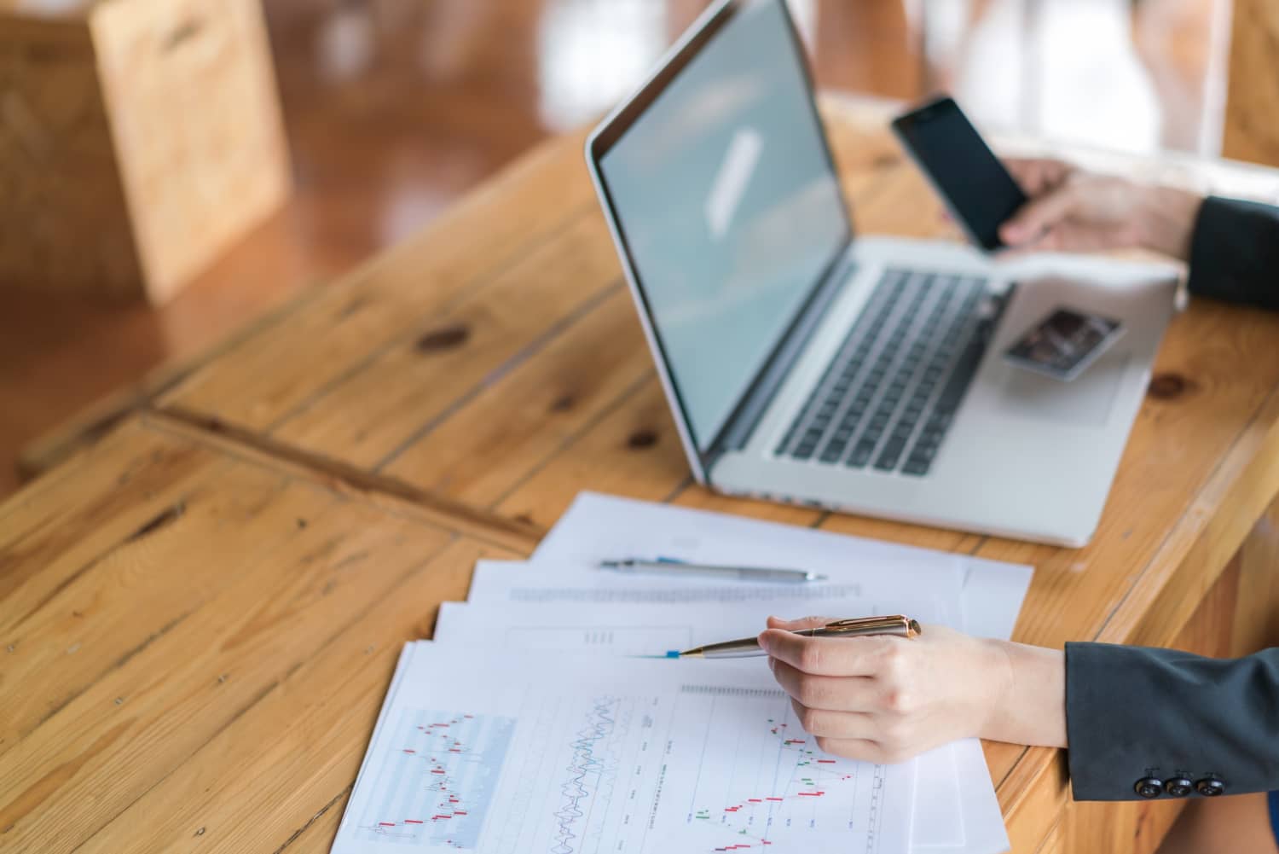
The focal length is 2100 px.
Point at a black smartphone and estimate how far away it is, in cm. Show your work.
Position in the image: (961, 169)
Opposite edges: (918, 107), (1003, 247)
Span in pixels = sqrt((1003 - 918)**2 + (247 - 107)**2) = 164 px
True span ~ 11.3 cm
Depth = focal length * true span / span in pixels = 2100 * 11.3 / 164 = 144.7 cm
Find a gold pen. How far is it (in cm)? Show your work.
Position in the image: (825, 630)
Opposite edges: (680, 656), (917, 623)
Span in pixels = sqrt((917 - 680)**2 + (656 - 623)**2) = 239 px
True span ~ 12.9 cm
Depth = focal length * true span / span in pixels = 2100 * 12.9 / 239 = 113.3 cm
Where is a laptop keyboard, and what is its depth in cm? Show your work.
Position in the image: (897, 375)
Opposite edges: (828, 462), (974, 278)
Span in pixels = sqrt((974 - 828)**2 + (462 - 278)**2) = 235 px
True span ~ 15.5 cm
Depth = focal length * true span / span in pixels = 2100 * 15.5 / 235 = 138.5 cm
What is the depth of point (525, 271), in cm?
155.3
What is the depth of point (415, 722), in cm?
115.4
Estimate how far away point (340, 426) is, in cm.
138.7
